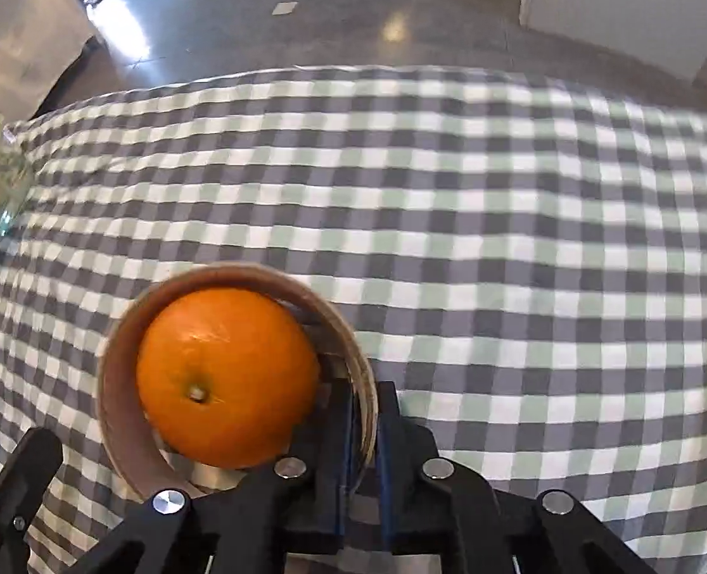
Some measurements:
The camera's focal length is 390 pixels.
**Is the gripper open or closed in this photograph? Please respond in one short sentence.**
The gripper is closed on the rim of a round, brown-edged object.

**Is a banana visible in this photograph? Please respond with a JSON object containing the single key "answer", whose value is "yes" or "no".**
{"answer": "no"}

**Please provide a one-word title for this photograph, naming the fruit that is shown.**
Orange

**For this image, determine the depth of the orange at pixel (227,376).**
92 millimeters

